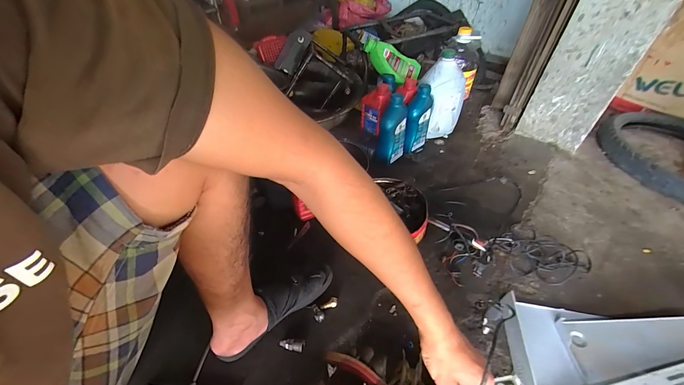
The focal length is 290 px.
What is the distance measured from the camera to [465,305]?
662 millimetres

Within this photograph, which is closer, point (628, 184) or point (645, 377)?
point (645, 377)

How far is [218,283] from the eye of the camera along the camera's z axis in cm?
41.5

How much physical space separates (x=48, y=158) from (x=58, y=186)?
2.97 inches

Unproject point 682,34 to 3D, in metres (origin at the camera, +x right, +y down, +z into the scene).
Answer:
(1.259, -0.583, 1.076)

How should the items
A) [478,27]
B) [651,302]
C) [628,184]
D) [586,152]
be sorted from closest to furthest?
[651,302] < [628,184] < [586,152] < [478,27]

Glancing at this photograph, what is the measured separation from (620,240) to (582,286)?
9.50 inches

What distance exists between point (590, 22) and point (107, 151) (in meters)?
1.199

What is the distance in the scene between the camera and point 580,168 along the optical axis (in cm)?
102.0

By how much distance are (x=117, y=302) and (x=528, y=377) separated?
657 millimetres

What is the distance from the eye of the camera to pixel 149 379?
0.554 metres

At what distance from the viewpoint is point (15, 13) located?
0.131 m

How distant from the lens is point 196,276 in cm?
39.7

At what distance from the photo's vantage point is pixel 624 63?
85.3cm

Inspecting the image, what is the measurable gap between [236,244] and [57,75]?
0.259 m

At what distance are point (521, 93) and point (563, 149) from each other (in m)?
0.257

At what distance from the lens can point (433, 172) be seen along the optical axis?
100.4cm

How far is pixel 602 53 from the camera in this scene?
86.5 centimetres

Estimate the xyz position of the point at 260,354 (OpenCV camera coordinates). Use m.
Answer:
(-0.165, 0.329, 0.592)

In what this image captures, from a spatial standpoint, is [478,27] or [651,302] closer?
[651,302]

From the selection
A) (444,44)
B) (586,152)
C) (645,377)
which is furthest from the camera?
(444,44)

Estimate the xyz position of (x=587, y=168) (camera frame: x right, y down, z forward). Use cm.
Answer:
(85.9, -8.6, 101.8)
